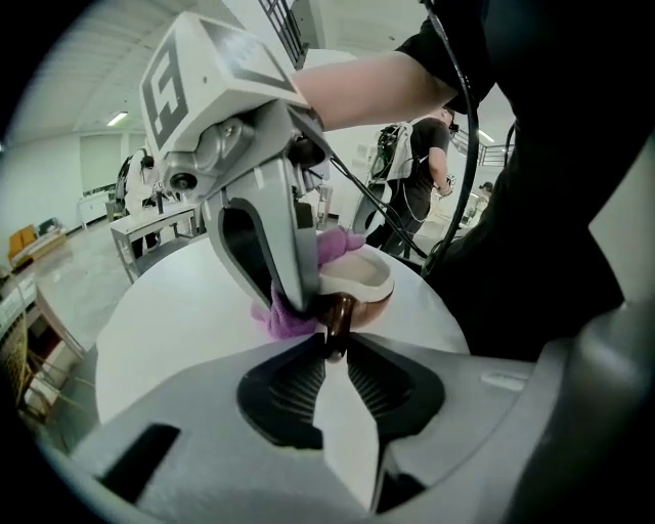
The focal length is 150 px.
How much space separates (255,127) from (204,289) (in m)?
0.199

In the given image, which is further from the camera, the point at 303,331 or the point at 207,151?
the point at 303,331

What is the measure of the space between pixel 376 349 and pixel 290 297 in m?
0.074

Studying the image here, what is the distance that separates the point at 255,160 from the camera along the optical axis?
7.9 centimetres

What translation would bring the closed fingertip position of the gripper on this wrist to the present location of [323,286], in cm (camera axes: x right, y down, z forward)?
(-1.5, -3.3, 1.0)

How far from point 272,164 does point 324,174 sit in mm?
71

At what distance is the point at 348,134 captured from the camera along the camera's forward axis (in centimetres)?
265.1

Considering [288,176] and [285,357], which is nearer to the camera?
[285,357]

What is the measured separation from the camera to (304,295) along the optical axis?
0.113m

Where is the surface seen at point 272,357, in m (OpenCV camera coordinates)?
(-0.024, 0.038, 0.053)

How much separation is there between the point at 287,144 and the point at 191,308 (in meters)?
0.199

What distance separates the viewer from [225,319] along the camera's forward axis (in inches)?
5.74

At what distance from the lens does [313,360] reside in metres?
0.068

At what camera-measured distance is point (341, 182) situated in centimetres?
288.0

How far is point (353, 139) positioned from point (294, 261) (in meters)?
3.659

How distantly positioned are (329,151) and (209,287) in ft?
0.703

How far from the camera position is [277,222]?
0.096 metres

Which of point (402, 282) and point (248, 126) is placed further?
point (402, 282)

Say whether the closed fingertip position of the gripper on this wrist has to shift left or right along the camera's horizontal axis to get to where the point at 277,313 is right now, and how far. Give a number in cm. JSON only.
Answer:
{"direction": "left", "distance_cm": 5.1}

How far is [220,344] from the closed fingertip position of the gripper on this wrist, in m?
0.123

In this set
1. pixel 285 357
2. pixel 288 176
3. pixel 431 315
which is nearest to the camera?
pixel 285 357

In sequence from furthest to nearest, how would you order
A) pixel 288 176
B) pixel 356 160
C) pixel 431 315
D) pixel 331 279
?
pixel 356 160 > pixel 431 315 > pixel 331 279 > pixel 288 176

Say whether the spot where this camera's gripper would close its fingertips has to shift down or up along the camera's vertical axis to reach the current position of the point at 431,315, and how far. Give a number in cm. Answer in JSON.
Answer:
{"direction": "down", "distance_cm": 3.9}

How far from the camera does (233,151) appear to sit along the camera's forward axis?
0.242ft

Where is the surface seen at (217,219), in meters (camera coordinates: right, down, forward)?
(-0.097, -0.035, 0.110)

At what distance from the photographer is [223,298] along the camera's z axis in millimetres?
168

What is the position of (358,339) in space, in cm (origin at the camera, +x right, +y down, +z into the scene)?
(1.4, 4.2, 7.6)
